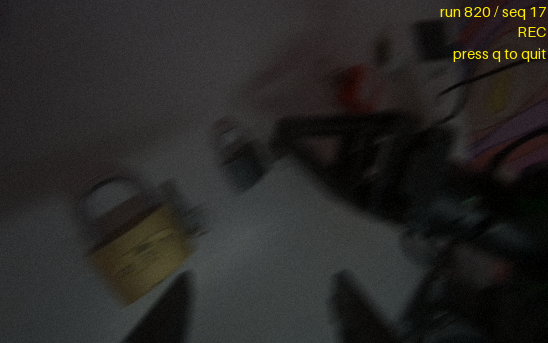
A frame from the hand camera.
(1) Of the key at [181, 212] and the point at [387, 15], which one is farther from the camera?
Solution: the point at [387, 15]
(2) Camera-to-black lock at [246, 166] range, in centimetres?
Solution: 18.6 cm
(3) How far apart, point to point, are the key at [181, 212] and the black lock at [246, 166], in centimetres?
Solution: 5.8 cm
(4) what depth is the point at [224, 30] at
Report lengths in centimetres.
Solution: 17.8 cm
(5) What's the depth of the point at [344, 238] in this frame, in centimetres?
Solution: 28.8 cm
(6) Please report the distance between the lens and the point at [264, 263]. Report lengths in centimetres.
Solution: 22.0 cm
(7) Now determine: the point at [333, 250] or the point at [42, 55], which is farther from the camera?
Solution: the point at [333, 250]
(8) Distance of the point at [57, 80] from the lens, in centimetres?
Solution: 12.1 cm
